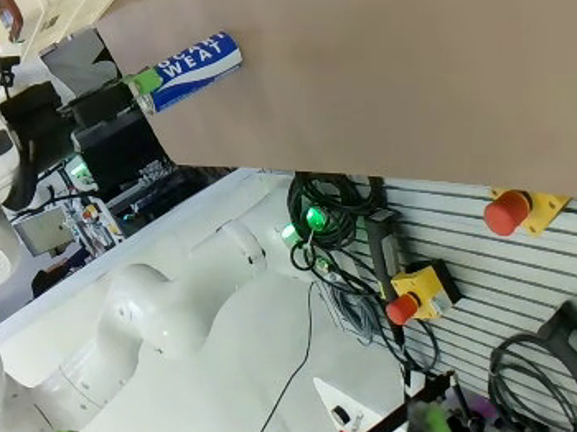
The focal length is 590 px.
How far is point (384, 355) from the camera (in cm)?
129.0
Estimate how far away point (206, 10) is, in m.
0.699
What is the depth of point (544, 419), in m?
0.850
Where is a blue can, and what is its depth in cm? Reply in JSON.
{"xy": [195, 68], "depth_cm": 68.1}
